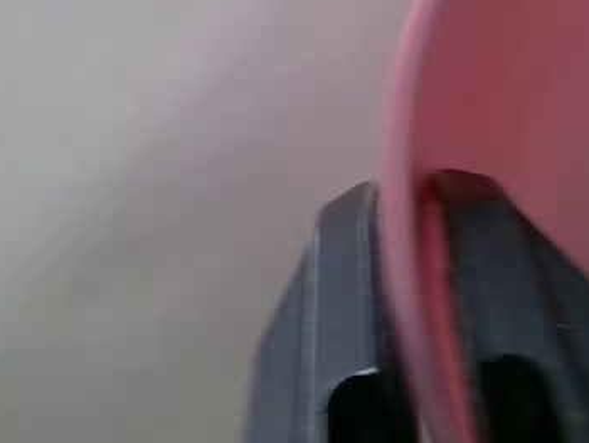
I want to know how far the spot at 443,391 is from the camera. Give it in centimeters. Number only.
6.8
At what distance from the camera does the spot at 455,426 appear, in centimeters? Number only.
6.7
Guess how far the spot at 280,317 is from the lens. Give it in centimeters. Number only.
7.5
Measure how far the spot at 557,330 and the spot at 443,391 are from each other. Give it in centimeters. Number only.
1.4
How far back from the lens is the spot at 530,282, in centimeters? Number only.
6.2
